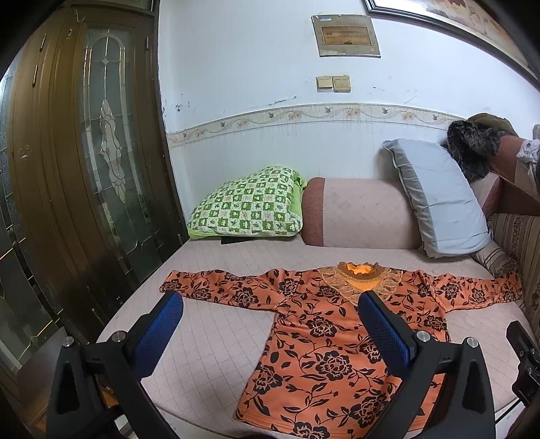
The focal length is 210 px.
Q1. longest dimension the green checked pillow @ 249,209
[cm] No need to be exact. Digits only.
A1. 48

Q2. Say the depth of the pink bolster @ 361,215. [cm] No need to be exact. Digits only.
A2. 76

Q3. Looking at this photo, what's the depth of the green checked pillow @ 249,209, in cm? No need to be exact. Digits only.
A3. 83

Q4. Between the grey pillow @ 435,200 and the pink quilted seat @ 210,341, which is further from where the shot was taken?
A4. grey pillow

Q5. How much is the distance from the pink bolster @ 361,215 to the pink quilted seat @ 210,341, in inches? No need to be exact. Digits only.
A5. 27

